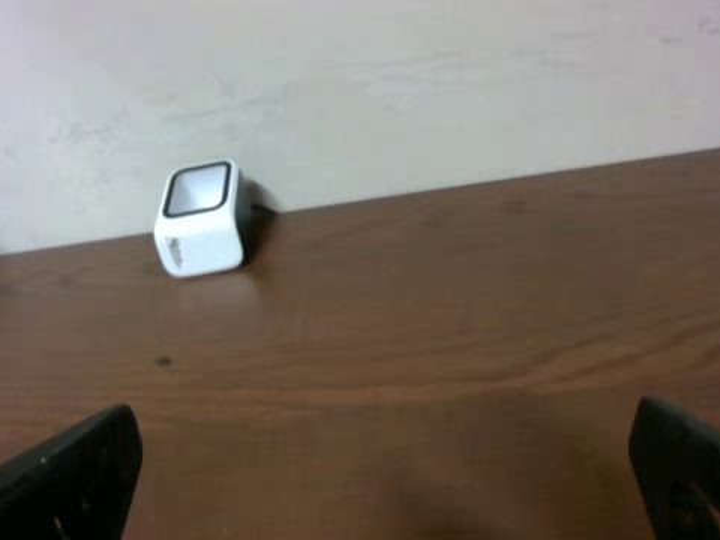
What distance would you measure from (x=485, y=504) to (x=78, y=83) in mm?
608

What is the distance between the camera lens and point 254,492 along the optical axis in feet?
0.936

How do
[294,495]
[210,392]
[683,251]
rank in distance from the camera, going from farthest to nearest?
1. [683,251]
2. [210,392]
3. [294,495]

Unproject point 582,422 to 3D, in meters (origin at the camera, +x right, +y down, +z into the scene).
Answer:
(0.130, 0.088, 0.277)

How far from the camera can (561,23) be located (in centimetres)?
49.5

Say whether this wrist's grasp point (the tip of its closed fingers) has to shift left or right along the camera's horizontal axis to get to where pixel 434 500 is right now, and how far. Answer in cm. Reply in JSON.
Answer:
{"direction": "right", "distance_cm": 3.6}

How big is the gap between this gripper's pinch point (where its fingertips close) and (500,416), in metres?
0.222

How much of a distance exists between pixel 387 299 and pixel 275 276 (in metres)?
0.132

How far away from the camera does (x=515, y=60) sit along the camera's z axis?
518 millimetres

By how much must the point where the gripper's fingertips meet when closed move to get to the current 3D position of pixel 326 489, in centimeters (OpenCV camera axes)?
(-2.2, 9.0, 18.2)

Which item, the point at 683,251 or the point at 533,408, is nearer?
the point at 533,408

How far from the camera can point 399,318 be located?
39.6 cm

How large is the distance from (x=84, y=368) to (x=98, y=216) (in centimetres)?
30.7

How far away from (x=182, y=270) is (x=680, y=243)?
0.478m

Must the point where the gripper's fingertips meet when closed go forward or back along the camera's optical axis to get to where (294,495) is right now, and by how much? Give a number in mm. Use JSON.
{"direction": "forward", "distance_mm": 183}

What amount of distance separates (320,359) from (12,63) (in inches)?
20.20

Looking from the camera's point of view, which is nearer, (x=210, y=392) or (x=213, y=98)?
(x=210, y=392)

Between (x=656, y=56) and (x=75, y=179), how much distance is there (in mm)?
705

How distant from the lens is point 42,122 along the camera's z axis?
600 mm

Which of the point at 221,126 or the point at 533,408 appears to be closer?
the point at 533,408

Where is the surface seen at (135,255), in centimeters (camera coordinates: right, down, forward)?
(-27.8, -1.8, 61.4)

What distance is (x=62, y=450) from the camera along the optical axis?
0.249 ft

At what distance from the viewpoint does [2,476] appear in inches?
2.77

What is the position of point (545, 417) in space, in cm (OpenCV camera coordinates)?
(11.1, 8.8, 28.6)

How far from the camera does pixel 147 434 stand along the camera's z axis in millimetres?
343

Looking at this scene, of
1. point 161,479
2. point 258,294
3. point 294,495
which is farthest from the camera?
point 258,294

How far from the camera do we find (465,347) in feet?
1.155
